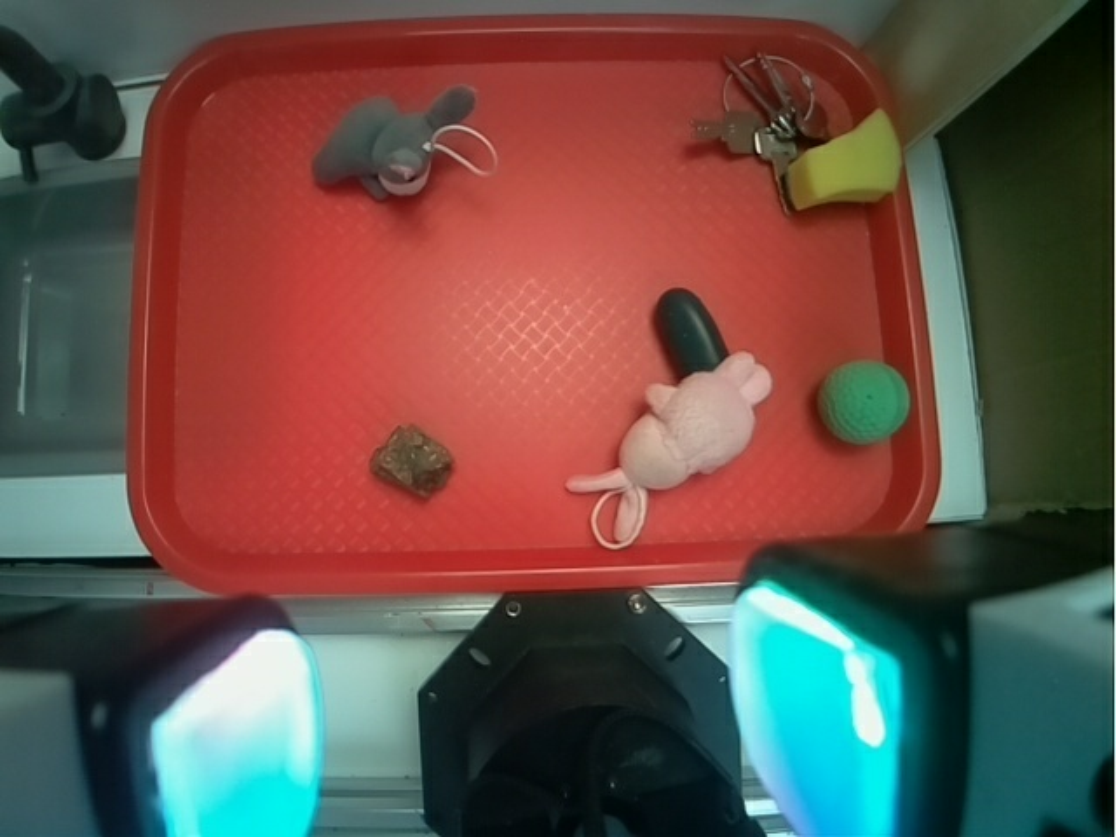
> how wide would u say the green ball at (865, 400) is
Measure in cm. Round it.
5 cm
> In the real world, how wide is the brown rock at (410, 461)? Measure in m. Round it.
0.04 m
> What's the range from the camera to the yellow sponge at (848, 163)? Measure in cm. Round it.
27 cm
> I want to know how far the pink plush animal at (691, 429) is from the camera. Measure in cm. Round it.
27 cm
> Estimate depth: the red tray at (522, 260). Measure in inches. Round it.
12 in
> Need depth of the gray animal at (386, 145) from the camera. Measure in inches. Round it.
11 in
